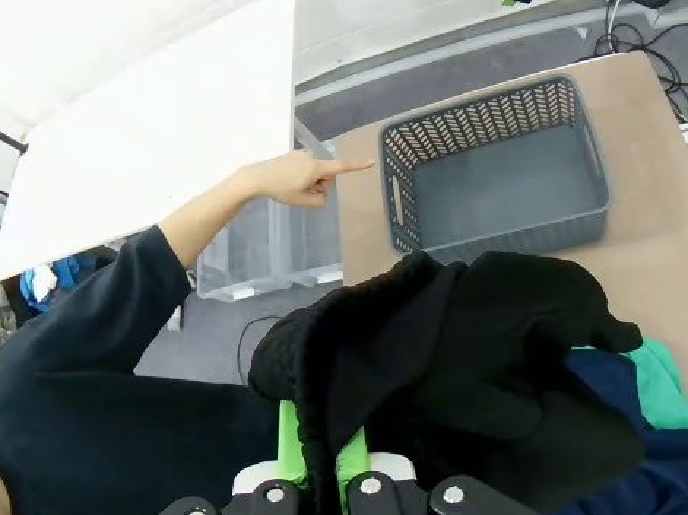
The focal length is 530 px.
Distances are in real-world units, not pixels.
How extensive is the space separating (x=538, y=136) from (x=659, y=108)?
0.213 metres

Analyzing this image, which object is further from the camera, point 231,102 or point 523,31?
point 523,31

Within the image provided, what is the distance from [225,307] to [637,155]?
1.734 meters

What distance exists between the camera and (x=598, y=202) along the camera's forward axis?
700mm

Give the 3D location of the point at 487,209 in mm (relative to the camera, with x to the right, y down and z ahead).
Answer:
(222, -75, 800)

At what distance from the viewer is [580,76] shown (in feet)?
2.622

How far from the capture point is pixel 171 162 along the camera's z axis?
119.4 centimetres

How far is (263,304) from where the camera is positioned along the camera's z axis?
205.4cm

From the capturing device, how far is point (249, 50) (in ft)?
3.954

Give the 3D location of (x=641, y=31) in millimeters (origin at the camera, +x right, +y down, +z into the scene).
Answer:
(1133, -867, 1661)

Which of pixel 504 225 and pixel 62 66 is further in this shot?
pixel 62 66

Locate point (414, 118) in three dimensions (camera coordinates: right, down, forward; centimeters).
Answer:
(10.5, -20.8, 76.9)

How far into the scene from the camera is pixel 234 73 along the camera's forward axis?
1196mm

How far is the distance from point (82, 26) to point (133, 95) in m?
0.787

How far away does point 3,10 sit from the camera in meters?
1.647

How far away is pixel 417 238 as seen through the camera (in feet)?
2.681

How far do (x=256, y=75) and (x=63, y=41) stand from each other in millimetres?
1299

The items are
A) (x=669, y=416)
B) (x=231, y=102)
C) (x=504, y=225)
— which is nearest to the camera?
(x=669, y=416)

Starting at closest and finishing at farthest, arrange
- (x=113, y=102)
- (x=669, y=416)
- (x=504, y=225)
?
(x=669, y=416) → (x=504, y=225) → (x=113, y=102)

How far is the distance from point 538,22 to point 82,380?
2.013 metres

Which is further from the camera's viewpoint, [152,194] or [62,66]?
[62,66]

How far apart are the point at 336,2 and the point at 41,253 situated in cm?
135.7

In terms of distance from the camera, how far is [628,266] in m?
0.679
